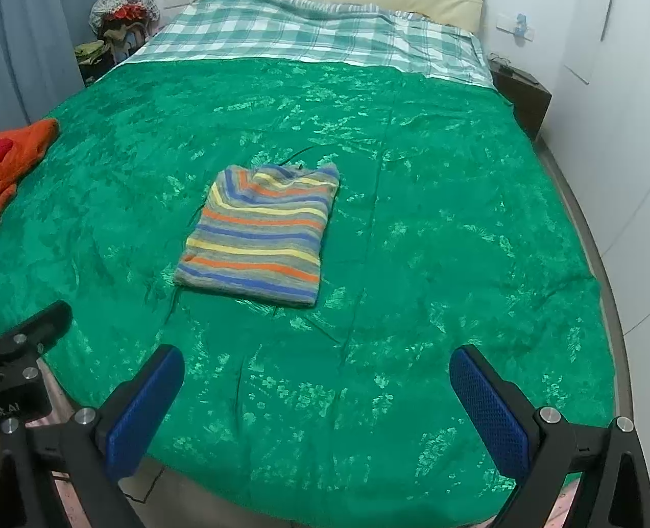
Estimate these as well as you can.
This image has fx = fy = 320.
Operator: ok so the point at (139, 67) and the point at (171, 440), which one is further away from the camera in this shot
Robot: the point at (139, 67)
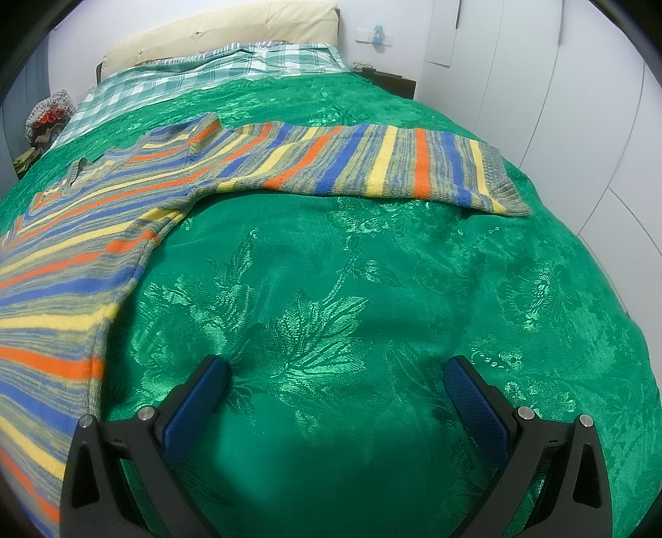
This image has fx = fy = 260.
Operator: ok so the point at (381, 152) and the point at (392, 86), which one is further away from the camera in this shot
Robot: the point at (392, 86)
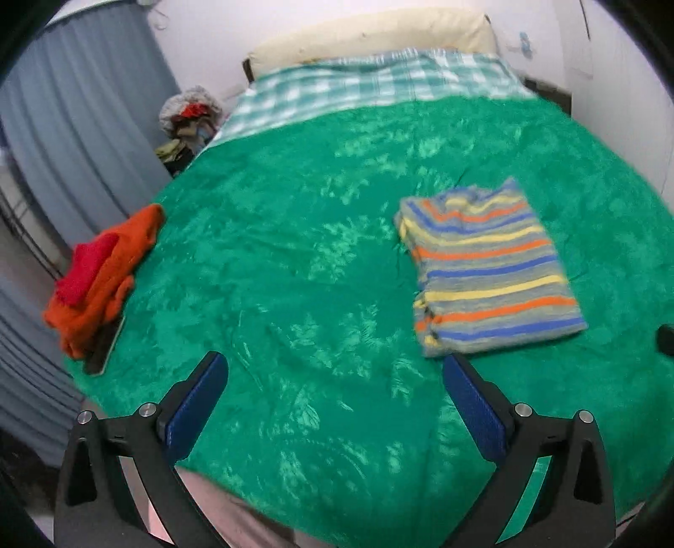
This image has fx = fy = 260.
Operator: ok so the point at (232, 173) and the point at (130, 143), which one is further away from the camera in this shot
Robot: the point at (130, 143)
